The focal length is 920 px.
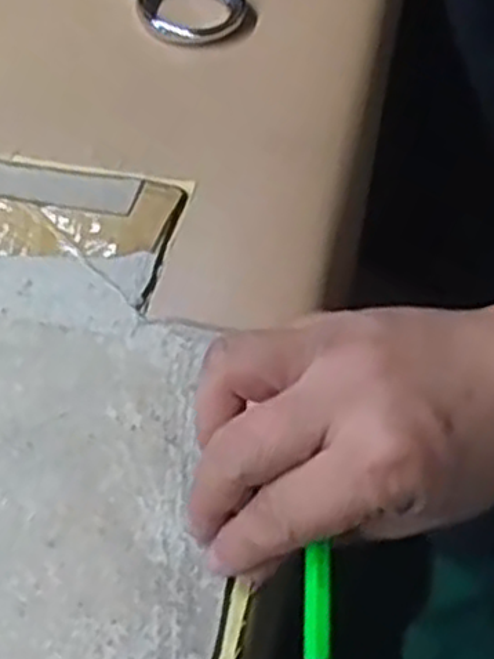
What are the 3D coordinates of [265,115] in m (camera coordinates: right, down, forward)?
(0.008, -0.089, 0.386)

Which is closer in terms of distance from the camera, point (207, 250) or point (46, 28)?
point (207, 250)

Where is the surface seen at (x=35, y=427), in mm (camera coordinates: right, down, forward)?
(-73, 34, 317)

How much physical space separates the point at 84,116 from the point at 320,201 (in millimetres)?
112

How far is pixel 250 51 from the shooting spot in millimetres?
403

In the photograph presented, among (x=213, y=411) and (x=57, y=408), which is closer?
(x=213, y=411)

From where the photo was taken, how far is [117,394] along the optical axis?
12.59 inches

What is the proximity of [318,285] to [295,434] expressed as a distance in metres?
0.102

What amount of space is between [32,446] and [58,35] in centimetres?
20.6

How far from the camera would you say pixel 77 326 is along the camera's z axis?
33.6cm

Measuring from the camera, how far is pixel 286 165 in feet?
1.215

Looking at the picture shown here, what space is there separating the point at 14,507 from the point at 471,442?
0.149m

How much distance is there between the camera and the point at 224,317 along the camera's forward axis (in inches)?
13.22

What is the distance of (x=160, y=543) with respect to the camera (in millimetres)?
293

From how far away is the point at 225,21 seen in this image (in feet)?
1.343

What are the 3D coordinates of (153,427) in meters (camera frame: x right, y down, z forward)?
(-0.032, 0.033, 0.313)

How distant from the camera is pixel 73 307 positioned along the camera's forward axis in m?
0.339

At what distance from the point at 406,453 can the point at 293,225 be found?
0.453 ft

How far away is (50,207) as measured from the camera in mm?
365

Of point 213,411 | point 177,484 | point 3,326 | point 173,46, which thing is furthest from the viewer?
point 173,46

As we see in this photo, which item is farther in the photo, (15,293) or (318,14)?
(318,14)

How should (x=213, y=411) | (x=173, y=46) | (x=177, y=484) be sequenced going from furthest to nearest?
(x=173, y=46) > (x=177, y=484) > (x=213, y=411)

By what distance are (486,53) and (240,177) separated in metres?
0.175
